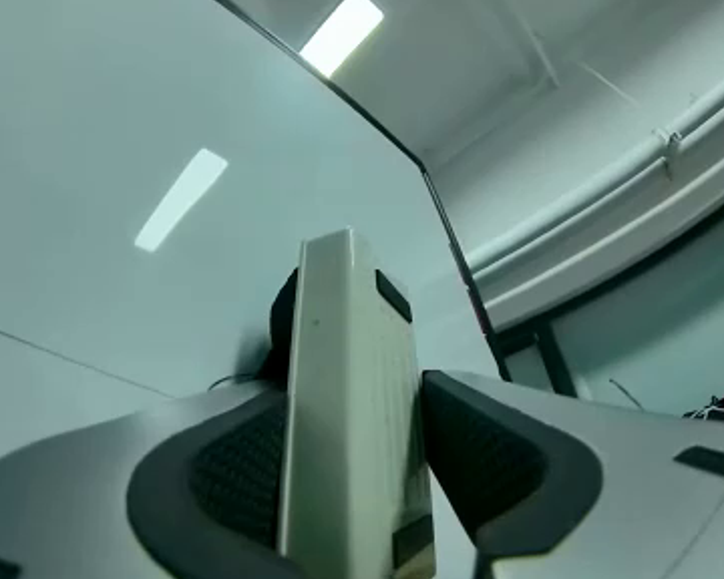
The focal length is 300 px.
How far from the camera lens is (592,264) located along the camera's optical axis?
1626 mm

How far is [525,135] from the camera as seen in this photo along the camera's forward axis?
1823 millimetres

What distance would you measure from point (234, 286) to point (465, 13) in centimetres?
216.4

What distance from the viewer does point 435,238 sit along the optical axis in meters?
0.338

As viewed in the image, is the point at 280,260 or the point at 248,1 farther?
the point at 248,1

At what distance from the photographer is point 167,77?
121 mm

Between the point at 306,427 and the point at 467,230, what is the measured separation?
2.171 m

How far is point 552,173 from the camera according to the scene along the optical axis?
1660 millimetres

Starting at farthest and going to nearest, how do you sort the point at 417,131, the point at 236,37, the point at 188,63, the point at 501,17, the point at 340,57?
the point at 417,131 → the point at 501,17 → the point at 340,57 → the point at 236,37 → the point at 188,63

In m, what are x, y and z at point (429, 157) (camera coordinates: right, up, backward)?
(0.584, 1.106, -2.377)

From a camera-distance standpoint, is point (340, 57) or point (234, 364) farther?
point (340, 57)

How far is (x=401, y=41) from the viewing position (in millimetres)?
1491

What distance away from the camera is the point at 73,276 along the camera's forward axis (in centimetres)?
7.0

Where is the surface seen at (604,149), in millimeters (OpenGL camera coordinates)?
(1475, 775, -1415)

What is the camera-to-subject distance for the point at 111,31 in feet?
0.313

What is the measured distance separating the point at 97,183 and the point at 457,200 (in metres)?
2.347

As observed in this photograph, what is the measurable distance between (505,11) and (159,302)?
229.7 cm

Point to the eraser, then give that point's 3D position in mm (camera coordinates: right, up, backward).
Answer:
(348,429), at (-4, -42, -89)
